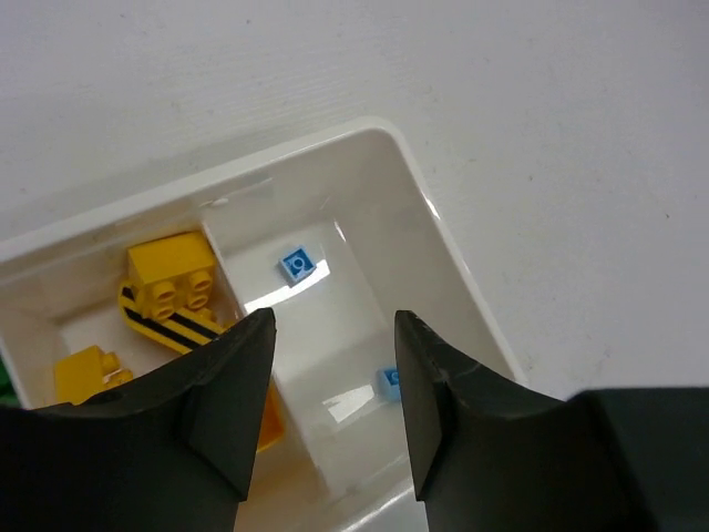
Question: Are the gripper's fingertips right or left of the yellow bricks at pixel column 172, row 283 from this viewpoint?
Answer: right

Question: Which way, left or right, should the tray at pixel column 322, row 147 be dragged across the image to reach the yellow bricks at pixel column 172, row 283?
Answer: left

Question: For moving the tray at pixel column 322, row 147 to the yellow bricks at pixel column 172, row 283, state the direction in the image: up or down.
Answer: down

